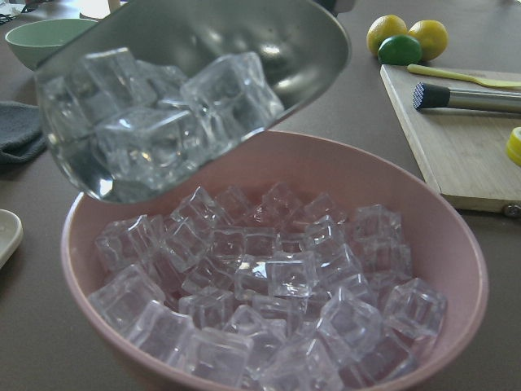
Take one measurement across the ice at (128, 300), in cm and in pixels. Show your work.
Real span ≈ 2.1 cm
Opposite edges: (111, 280), (140, 313)
Apparent span = √((140 - 111)² + (313 - 280)²) = 44 px
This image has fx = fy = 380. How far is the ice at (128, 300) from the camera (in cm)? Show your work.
Distance = focal length × real span / apparent span = 380 × 2.1 / 44 = 18.1 cm
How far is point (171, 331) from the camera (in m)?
0.163
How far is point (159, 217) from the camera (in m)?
0.234
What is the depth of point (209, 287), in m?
0.214
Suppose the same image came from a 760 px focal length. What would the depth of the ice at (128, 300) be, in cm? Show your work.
Distance = focal length × real span / apparent span = 760 × 2.1 / 44 = 36.3 cm
